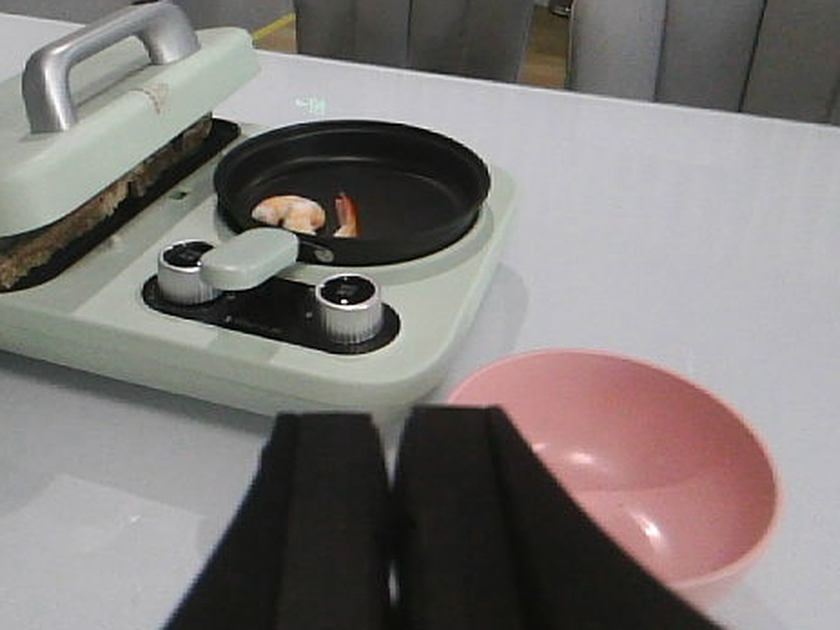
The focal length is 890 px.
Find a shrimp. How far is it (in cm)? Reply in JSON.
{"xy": [293, 213], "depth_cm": 48.9}
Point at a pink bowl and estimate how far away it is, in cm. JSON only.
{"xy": [672, 472], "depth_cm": 39.5}
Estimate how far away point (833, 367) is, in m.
0.51
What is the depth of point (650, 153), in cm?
76.2
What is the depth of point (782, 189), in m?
0.70
